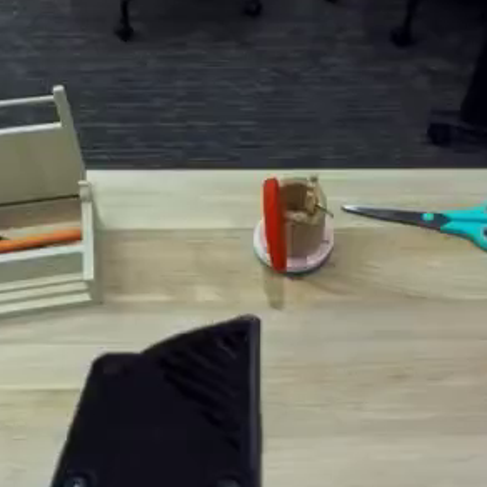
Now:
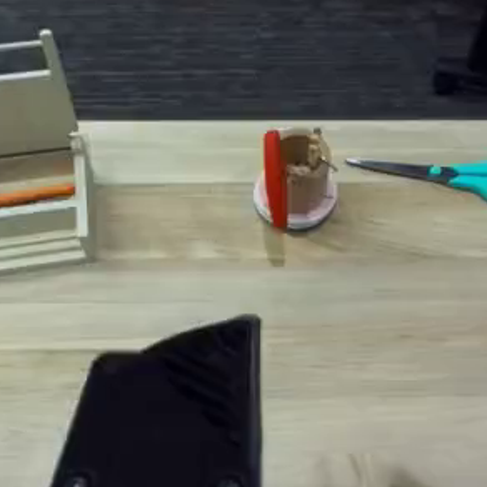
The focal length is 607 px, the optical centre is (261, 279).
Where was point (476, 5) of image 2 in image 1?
[467, 61]
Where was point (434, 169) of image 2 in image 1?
[427, 215]
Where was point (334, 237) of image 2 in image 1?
[331, 281]
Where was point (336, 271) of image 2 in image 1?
[333, 312]
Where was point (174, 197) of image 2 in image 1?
[177, 242]
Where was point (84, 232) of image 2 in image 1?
[90, 276]
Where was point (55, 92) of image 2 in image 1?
[66, 143]
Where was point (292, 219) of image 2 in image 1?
[291, 263]
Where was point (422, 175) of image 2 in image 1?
[416, 221]
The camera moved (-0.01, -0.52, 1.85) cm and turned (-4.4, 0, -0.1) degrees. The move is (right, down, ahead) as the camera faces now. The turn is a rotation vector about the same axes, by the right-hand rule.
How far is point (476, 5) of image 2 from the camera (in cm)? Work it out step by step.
Same point in image 1: (467, 61)
Lens distortion: small
Corrected for the turn = (467, 61) rotated by (4.4, 0, 0.1) degrees = (474, 7)
Disparity in x = 474 - 476 = -2 px, too small to triangulate
Depth ~ 216.1 cm
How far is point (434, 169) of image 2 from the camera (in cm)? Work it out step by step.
Same point in image 1: (427, 215)
Lens distortion: small
Corrected for the turn = (427, 215) rotated by (4.4, 0, 0.1) degrees = (429, 168)
Disparity in x = 429 - 434 = -5 px, too small to triangulate
Depth ~ 61.5 cm
